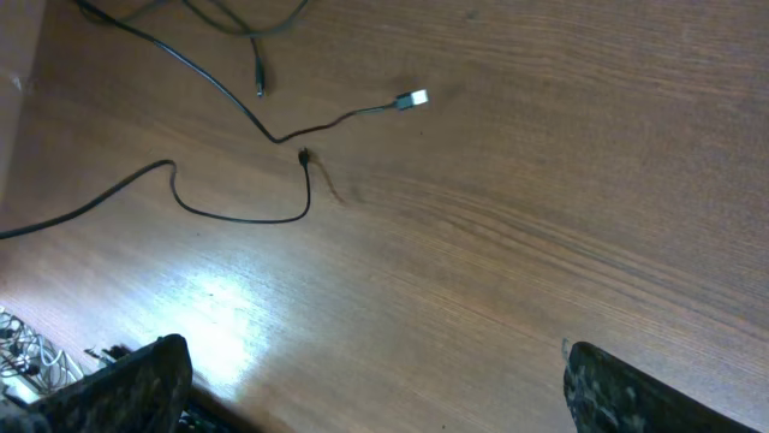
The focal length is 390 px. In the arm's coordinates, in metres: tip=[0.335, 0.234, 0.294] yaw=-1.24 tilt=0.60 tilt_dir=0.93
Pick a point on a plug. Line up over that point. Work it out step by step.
Plug: pixel (410, 100)
Going straight down, the gripper lands at: (494, 268)
Error right in the image ~ -0.082 m
Error up in the image ~ 0.173 m
Image right, in the arm's axes = (cos(yaw), sin(yaw)) = (cos(-1.24), sin(-1.24)) = (0.325, -0.946)
Image up, in the arm's axes = (-sin(yaw), cos(yaw)) = (0.946, 0.325)
Move = error right * image right + error up * image up = -0.082 * (0.325, -0.946) + 0.173 * (0.946, 0.325) = (0.137, 0.134) m
Target = tip + move = (0.335, 0.234) + (0.137, 0.134) = (0.472, 0.368) m
Distance to move = sqrt(0.137**2 + 0.134**2) = 0.192 m
Lined up before moving (within 0.02 m)? 0.192 >= 0.02, so no
